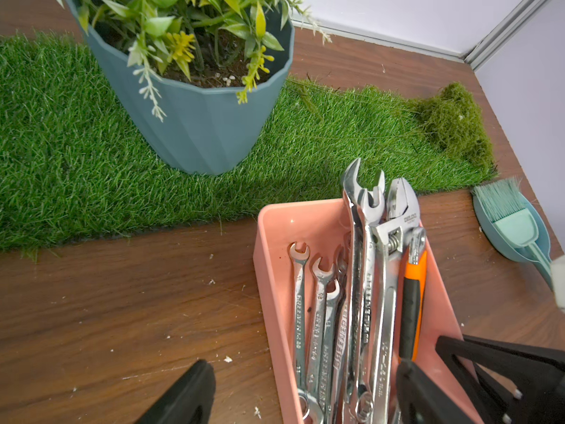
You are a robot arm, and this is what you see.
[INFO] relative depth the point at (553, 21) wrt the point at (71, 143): 9.6 inches.
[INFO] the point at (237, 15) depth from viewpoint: 5.7 inches.
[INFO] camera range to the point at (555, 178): 17.8 inches.
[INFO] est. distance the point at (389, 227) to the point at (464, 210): 11.3 inches.
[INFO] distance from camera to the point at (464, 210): 15.2 inches.
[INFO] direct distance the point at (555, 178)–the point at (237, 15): 26.5 inches.
